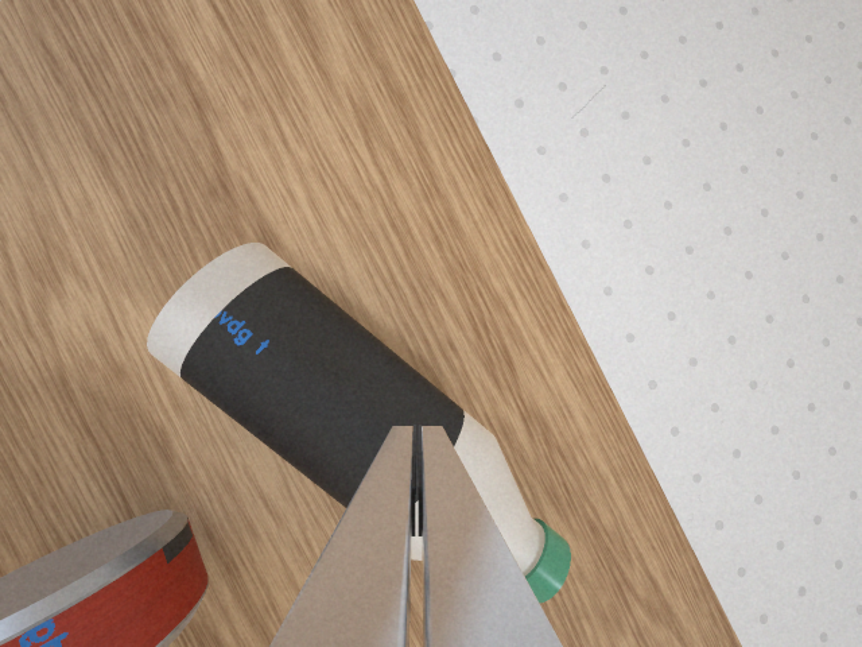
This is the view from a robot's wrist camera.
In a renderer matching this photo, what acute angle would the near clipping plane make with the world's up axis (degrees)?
81 degrees
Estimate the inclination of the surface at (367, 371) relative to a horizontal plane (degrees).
36 degrees
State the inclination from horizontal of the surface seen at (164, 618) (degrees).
70 degrees
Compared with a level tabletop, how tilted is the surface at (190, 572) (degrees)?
88 degrees
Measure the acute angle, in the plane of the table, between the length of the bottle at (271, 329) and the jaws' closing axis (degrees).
39 degrees
